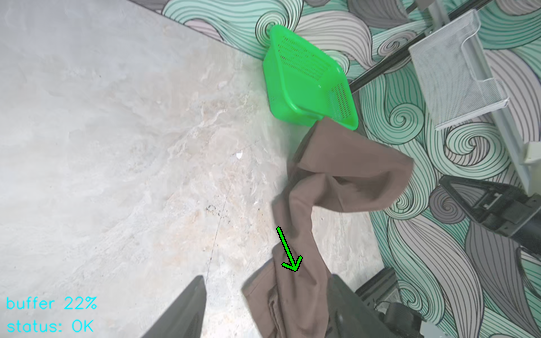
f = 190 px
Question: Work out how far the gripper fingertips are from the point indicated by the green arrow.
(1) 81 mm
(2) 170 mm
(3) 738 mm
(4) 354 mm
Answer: (4)

